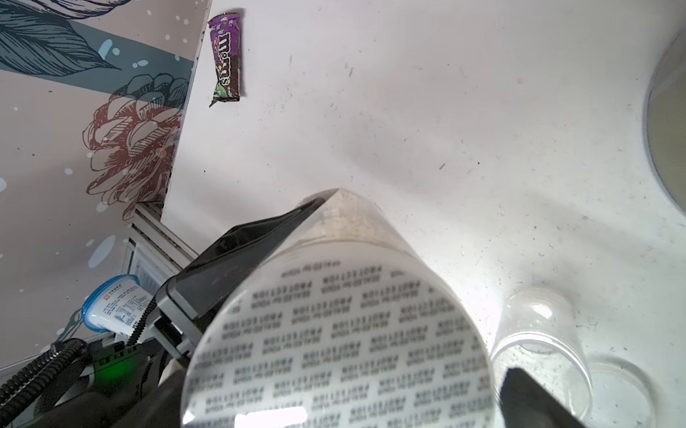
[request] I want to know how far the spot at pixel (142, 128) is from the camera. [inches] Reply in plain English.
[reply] The camera's distance to the spot at pixel (142, 128) comes out to 23.4 inches.
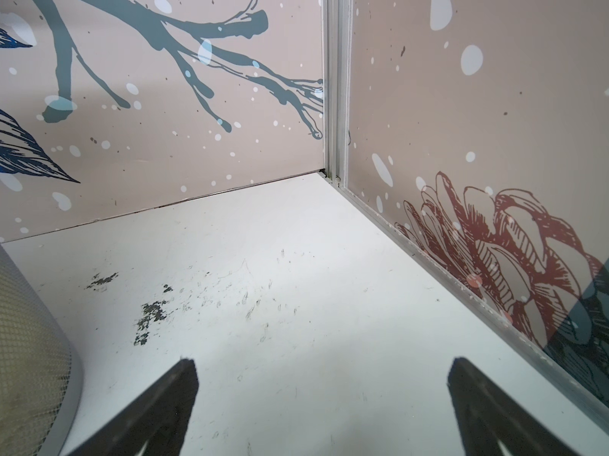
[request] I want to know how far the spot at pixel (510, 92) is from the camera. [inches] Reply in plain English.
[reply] The camera's distance to the spot at pixel (510, 92) comes out to 8.0 inches.
